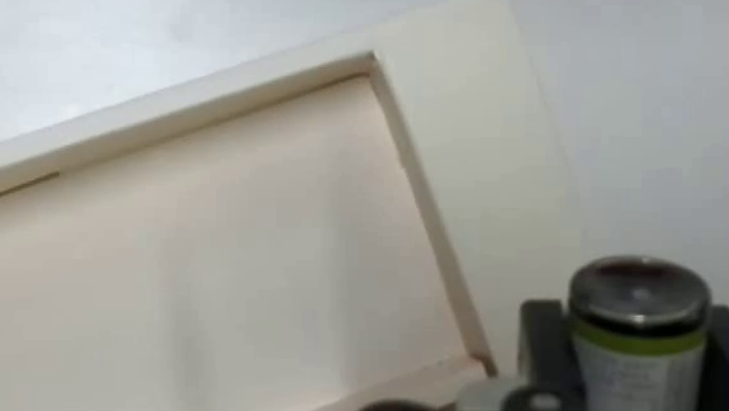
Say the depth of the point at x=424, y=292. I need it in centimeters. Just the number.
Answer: 25.2
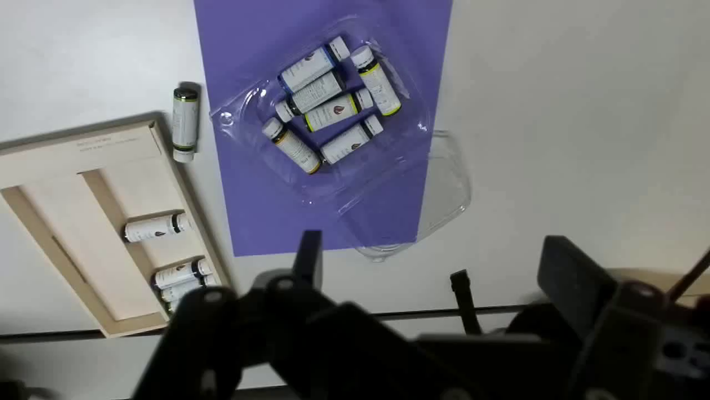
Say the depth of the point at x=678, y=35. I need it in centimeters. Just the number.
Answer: 47.7
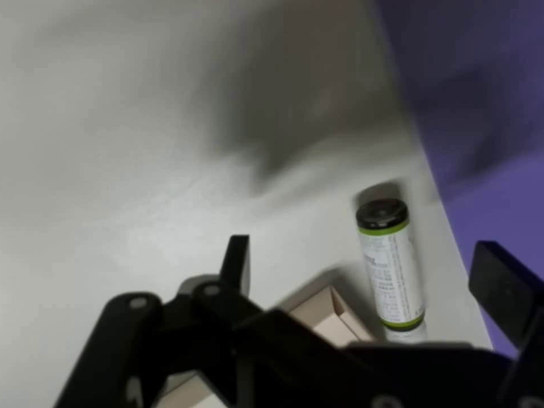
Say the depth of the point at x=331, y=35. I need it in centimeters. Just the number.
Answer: 17.2
